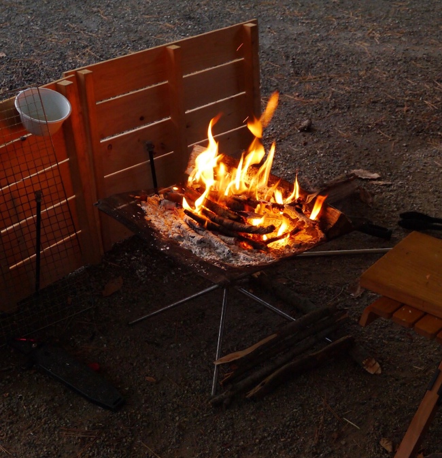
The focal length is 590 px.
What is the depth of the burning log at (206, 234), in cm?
290.6
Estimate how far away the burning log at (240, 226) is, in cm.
292.8
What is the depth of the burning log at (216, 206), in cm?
314.5
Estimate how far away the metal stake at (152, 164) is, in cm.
370.5
